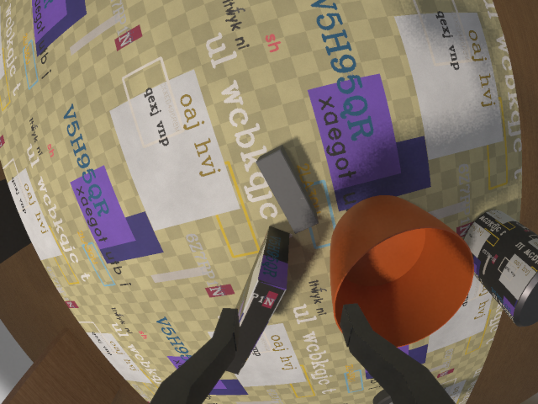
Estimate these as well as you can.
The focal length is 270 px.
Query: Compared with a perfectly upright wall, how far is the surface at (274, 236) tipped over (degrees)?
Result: 0
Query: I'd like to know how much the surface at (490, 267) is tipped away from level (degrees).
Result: 90
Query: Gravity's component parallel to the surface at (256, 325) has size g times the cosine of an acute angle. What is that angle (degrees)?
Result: 90
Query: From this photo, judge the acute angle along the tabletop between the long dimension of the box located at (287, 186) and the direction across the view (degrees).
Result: 62
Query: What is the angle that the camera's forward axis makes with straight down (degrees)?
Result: 20
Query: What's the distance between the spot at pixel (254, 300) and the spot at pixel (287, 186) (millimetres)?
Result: 87
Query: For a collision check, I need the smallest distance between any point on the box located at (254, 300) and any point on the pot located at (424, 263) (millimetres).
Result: 33
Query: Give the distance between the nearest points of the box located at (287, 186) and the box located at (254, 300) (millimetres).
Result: 14
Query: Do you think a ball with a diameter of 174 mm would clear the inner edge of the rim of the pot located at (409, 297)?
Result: no
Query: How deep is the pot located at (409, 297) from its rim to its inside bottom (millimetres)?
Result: 79
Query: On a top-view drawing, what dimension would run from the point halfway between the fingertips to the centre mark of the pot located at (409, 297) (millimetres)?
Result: 86
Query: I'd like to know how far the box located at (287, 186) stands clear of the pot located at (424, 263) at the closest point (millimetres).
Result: 20
